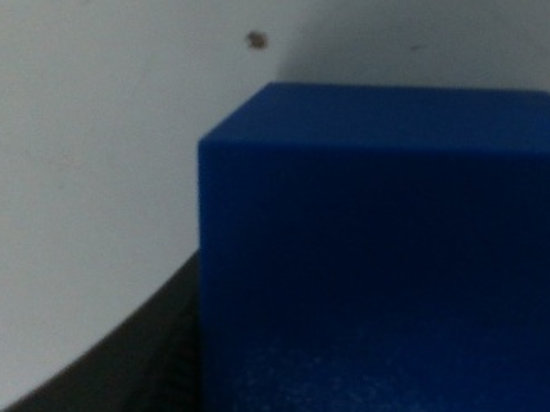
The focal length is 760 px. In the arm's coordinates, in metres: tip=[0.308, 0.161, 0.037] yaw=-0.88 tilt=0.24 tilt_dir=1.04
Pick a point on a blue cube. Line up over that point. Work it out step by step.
Blue cube: pixel (416, 251)
Spot straight below the gripper: (399, 315)
Gap right in the picture: about 0.003 m
Gap up in the picture: about 0.016 m
Picture right, in the arm's axes = (cos(yaw), sin(yaw)) = (cos(-0.88), sin(-0.88)) = (0.637, -0.771)
Picture up, in the arm's axes = (-sin(yaw), cos(yaw)) = (0.771, 0.637)
Move = gap right * picture right + gap up * picture up = 0.003 * (0.637, -0.771) + 0.016 * (0.771, 0.637) = (0.014, 0.008) m
Goal = tip + move = (0.308, 0.161) + (0.014, 0.008) = (0.322, 0.169) m
Distance to move = sqrt(0.014^2 + 0.008^2) = 0.016 m
Already lined up (within 0.02 m)? 0.016 < 0.02, so yes
